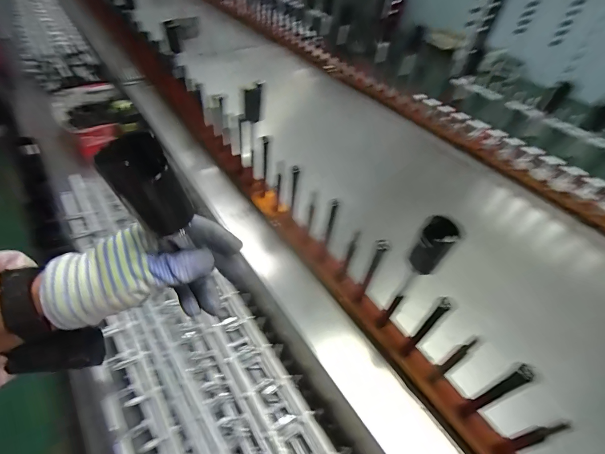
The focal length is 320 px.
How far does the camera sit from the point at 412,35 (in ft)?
3.485

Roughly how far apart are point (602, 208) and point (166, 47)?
4.130ft

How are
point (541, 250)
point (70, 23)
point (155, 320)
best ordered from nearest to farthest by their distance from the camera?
point (155, 320)
point (541, 250)
point (70, 23)

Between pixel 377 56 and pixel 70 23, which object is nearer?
pixel 377 56

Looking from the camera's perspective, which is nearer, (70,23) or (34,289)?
(34,289)

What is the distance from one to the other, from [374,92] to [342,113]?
0.488 feet

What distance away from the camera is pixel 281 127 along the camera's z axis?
1367 mm

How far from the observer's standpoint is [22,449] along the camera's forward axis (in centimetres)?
96.3

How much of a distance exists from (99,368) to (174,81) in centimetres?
80.7

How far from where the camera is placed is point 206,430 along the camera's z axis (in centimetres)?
51.5

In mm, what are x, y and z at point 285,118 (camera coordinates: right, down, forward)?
(-76, -463, 1370)

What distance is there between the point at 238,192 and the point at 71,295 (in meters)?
0.528

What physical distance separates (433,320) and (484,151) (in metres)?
0.715

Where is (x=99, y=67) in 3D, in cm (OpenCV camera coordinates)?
(-91.2, -71.6, 140.5)

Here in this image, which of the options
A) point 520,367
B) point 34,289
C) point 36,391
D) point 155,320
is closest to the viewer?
point 34,289

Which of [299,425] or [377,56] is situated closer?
[299,425]

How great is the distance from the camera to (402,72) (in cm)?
110.7

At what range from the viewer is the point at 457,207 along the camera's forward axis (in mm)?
975

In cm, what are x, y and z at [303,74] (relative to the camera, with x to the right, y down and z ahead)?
(0.2, -65.1, 137.1)

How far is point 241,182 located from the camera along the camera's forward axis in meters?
0.734

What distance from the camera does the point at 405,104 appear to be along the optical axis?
1130 mm

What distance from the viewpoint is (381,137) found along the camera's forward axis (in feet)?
3.901

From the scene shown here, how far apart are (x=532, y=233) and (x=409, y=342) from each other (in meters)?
0.639
